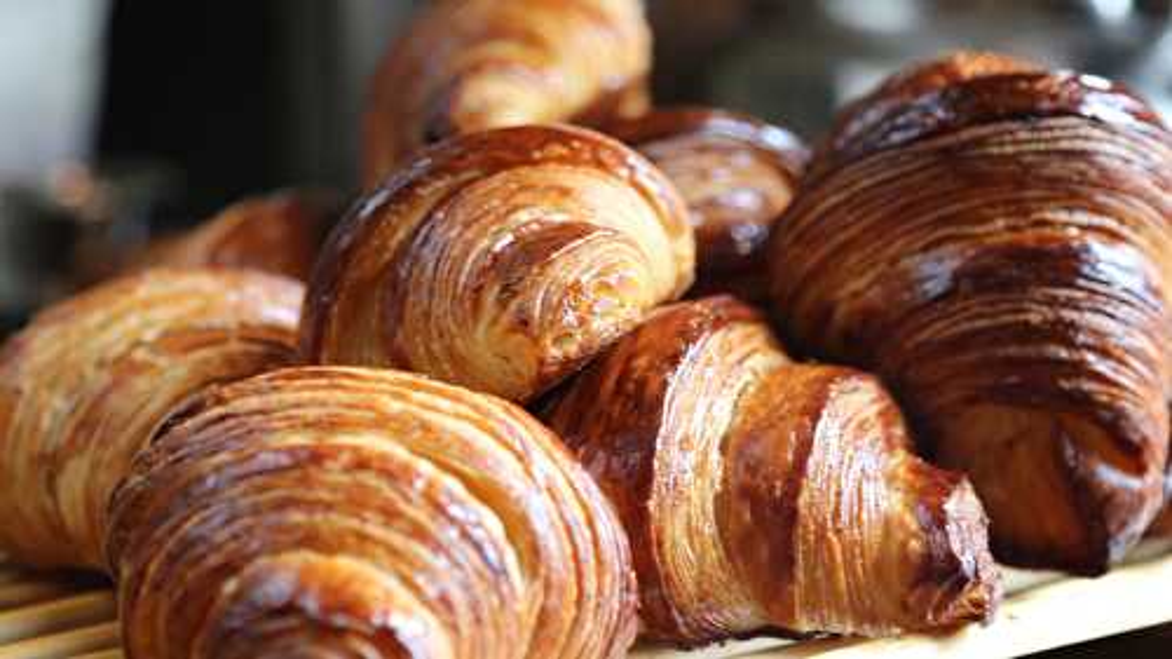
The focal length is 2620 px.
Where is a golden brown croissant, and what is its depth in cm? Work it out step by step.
Location: (770, 488)
Edge pixels: (582, 376), (985, 615)
Apparent span = sqrt((985 - 582)^2 + (615 - 376)^2) = 469 px
Actual span ≈ 9.5 cm
Distance = focal length * actual span / apparent span = 2620 * 9.5 / 469 = 53.1 cm
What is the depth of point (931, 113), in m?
0.582
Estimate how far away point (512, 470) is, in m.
0.492
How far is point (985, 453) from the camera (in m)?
0.572
